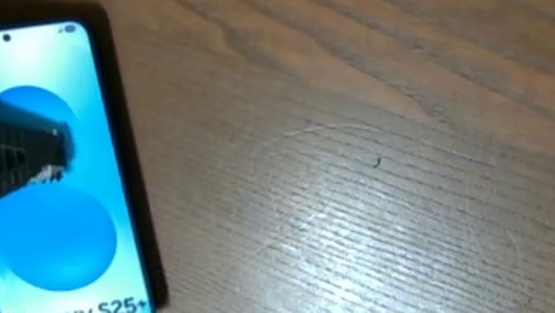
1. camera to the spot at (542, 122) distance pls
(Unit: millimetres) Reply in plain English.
Looking through the camera, the spot at (542, 122) is about 206 mm away.
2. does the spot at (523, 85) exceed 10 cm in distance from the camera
Yes.
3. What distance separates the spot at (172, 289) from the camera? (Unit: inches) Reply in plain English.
The distance between the lens and the spot at (172, 289) is 12 in.
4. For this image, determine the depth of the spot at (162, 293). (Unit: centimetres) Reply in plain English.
The spot at (162, 293) is at a depth of 31 cm.
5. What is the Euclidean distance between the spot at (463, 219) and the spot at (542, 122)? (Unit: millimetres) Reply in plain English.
The real-world distance between the spot at (463, 219) and the spot at (542, 122) is approximately 52 mm.
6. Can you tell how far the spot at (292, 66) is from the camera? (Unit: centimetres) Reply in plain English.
The spot at (292, 66) lies at roughly 25 cm from the camera.
